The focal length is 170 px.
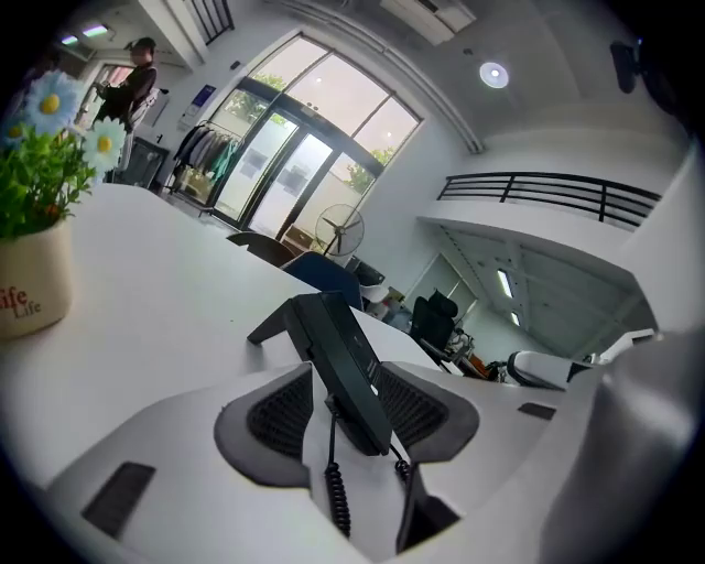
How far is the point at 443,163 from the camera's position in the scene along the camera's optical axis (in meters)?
3.099

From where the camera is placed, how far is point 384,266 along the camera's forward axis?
146.44 inches

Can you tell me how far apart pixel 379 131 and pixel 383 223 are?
2.056 metres

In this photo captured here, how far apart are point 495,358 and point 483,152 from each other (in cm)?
596.7

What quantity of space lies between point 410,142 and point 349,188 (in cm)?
170.8

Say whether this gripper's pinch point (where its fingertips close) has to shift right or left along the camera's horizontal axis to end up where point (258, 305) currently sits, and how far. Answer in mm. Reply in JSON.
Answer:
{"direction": "left", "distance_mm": 178}

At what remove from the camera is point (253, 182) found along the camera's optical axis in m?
2.616

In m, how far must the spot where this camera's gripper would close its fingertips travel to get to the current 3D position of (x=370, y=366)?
0.116

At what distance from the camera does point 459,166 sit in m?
3.181

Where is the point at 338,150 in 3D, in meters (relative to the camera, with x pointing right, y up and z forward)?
(-0.211, 2.597, 2.782)

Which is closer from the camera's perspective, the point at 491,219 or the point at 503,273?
the point at 491,219

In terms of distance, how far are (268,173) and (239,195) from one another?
688 mm

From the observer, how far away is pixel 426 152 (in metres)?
2.956

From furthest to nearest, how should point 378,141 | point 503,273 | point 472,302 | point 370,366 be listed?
point 472,302 > point 378,141 > point 503,273 > point 370,366

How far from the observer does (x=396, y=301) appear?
141.93 inches

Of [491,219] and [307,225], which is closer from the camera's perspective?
[491,219]

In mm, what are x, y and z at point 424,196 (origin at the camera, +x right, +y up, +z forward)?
(1687, 1911, 3311)

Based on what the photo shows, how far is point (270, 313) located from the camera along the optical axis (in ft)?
0.952

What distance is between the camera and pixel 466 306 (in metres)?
5.058

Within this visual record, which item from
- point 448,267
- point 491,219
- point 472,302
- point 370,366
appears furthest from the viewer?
point 472,302

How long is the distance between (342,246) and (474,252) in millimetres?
3235

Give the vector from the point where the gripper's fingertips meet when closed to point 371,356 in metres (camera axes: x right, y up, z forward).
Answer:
(0.024, -0.054, 0.114)

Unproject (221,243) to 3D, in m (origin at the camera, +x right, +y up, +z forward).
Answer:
(-0.356, 0.105, 0.393)

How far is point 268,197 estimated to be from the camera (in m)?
2.816

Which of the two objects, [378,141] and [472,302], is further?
[472,302]

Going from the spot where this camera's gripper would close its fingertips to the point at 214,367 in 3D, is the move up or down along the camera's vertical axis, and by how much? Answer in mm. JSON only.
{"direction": "down", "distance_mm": 42}

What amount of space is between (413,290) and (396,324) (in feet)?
4.143
